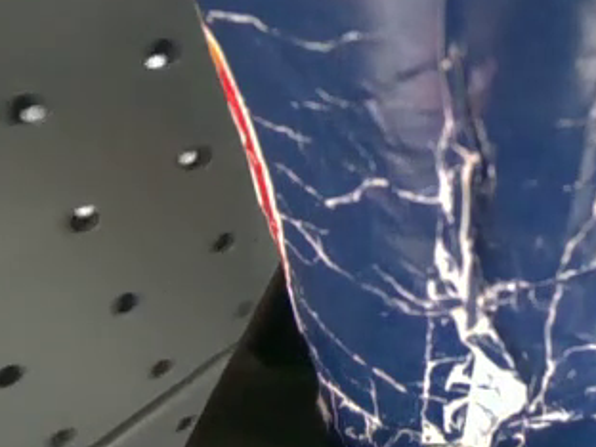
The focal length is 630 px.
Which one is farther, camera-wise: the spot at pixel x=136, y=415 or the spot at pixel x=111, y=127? the spot at pixel x=136, y=415
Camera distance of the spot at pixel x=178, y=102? approx. 130 mm
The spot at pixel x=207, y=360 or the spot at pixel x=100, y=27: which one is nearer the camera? the spot at pixel x=100, y=27
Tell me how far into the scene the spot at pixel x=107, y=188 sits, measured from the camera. approx. 130 mm
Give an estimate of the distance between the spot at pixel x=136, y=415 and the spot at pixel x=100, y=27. approx. 100 mm
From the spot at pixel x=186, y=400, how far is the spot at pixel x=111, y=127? approx. 87 mm
